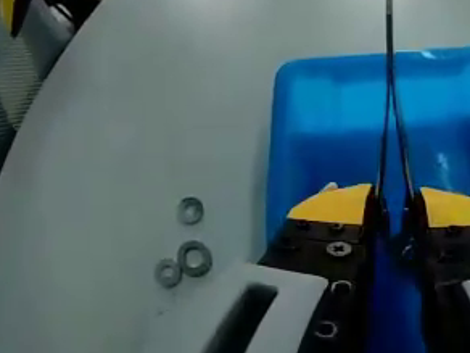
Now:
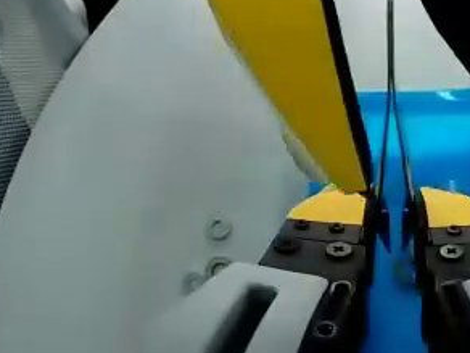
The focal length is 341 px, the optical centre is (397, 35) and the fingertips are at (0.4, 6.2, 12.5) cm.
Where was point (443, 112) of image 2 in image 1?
[424, 74]
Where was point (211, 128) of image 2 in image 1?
[191, 113]
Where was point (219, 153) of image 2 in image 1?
[197, 137]
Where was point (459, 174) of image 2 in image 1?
[446, 145]
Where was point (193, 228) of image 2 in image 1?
[169, 213]
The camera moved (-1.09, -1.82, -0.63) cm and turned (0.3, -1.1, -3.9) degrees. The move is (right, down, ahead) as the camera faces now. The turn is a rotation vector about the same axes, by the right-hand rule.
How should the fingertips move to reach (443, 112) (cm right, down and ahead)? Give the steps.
Match in image 1: (424, 74)
Lens distortion: small
Without the rotation = (424, 74) rotated by (-0.3, 1.1, 3.9) degrees = (428, 78)
Shift in y = 78 - 112 = -34 px
Pixels from centre = 78 - 35 = 43 px
Depth = (focal length * move down - pixels from centre * move ahead) / shift = (341 * (-1.82) - 43 * (-0.63)) / (-34) = (-620.62 - (-27.09)) / (-34) = -593.53 / (-34) = 17.5 cm
Right of the camera = (x - centre x) * depth / focal length = (443 - 397) * 17.5 / 341 = 2.4 cm
Down from the camera = (y - centre y) * depth / focal length = (112 - 35) * 17.5 / 341 = 4.0 cm
Offset = (right, down, depth) - fingertips = (2.4, 4.0, 17.5) - (0.4, 6.2, 12.5) = (2.0, -2.2, 5.0) cm
Between the fingers? no
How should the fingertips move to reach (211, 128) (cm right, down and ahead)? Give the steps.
Match in image 1: (191, 113)
Lens distortion: too large to triangulate
Depth: about 19.8 cm
Right of the camera: about -12.5 cm
Down from the camera: about 6.2 cm
Offset = (right, down, depth) - fingertips = (-12.5, 6.2, 19.8) - (0.4, 6.2, 12.5) = (-12.9, 0.0, 7.3) cm
Between the fingers? no
